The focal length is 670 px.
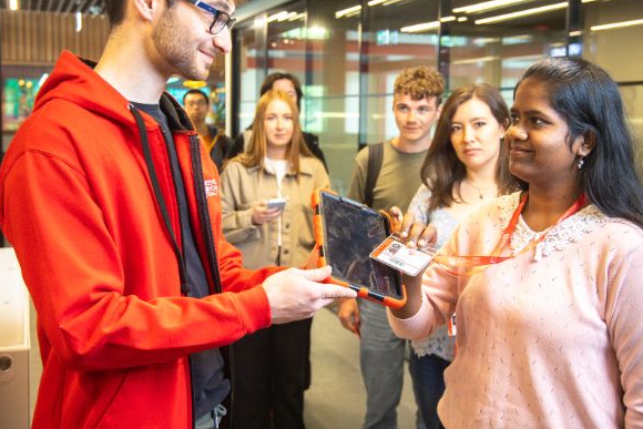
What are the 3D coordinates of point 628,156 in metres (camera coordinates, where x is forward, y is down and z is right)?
(1.52, -0.13, 0.70)

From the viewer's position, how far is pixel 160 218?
1.40 meters

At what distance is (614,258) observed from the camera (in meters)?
1.41

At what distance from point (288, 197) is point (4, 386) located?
163 centimetres

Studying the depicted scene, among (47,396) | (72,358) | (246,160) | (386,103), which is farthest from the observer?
(386,103)

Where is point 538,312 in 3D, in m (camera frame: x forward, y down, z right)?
(1.46, 0.21, 0.47)

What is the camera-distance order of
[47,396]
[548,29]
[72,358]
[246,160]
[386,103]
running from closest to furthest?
1. [72,358]
2. [47,396]
3. [246,160]
4. [548,29]
5. [386,103]

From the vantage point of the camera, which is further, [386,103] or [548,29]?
[386,103]

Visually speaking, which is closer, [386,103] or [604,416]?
[604,416]

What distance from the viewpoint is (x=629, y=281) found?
4.52 ft

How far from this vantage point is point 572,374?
1.44 metres

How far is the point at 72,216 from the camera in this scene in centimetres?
122

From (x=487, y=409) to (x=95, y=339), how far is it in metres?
0.87

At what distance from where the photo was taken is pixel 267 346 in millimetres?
3436

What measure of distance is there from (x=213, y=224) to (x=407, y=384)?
3.44 meters

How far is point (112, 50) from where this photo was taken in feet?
4.81

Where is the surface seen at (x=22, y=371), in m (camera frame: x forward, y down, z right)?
(2.20, 0.51, -0.96)

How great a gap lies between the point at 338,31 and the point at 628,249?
6.40 metres

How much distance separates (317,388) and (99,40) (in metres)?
11.3

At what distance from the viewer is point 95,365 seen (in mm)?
1233

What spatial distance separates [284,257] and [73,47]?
39.9 ft

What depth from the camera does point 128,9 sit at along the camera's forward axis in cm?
146

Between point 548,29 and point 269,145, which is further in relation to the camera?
point 548,29
